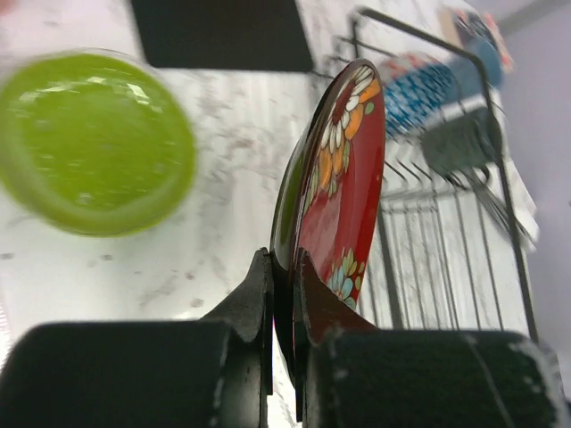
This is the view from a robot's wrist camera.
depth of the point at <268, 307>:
9.1cm.
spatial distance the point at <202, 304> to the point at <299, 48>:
32.6cm.
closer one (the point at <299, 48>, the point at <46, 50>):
The point at <46, 50>.
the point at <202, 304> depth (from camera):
31.8cm.
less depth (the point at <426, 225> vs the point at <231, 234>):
The point at <231, 234>.
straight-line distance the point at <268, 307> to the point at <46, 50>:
31.2cm.
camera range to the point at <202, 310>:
31.8cm.
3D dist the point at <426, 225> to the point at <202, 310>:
36.1cm.
